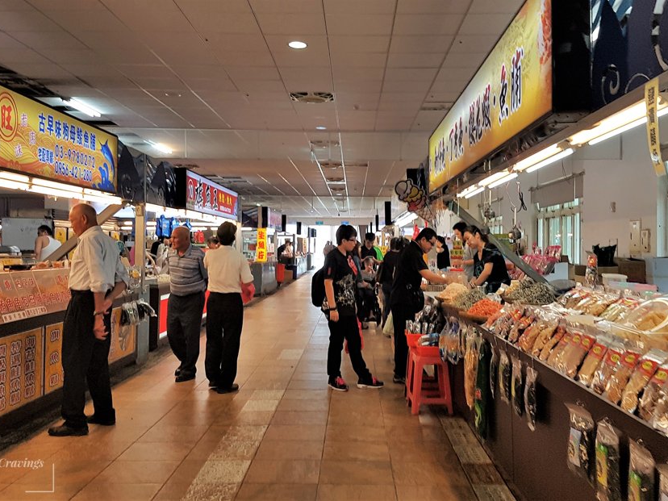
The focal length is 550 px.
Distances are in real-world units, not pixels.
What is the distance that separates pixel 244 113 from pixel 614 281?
6811 millimetres

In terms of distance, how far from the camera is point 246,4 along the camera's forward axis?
5324 millimetres

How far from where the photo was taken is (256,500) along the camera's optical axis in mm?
2990

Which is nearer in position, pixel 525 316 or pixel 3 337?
pixel 525 316

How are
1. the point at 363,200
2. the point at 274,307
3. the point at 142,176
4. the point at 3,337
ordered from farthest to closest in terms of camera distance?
1. the point at 363,200
2. the point at 274,307
3. the point at 142,176
4. the point at 3,337

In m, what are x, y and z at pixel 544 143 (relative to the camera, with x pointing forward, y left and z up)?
(3.22, -1.23, 0.63)

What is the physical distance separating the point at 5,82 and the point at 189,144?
3926 mm

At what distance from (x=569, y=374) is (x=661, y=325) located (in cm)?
40

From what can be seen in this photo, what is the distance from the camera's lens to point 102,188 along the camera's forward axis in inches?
228

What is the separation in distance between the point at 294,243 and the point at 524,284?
2379 cm

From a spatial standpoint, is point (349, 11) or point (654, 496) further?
point (349, 11)

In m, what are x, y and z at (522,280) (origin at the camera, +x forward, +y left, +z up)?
(4.27, -1.46, -0.23)

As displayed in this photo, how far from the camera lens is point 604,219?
28.4ft

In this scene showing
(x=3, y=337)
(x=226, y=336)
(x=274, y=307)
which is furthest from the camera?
(x=274, y=307)

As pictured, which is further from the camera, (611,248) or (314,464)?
(611,248)

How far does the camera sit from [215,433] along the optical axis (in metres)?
4.05

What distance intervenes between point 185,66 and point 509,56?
4.88 m

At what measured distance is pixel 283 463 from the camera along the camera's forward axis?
3.52 m

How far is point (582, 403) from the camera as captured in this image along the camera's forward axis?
7.19 feet

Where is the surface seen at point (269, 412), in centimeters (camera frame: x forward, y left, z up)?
(459, 54, -137)

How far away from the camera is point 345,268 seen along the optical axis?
526cm

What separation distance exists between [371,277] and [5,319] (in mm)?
7005

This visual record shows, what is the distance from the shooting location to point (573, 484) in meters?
2.36
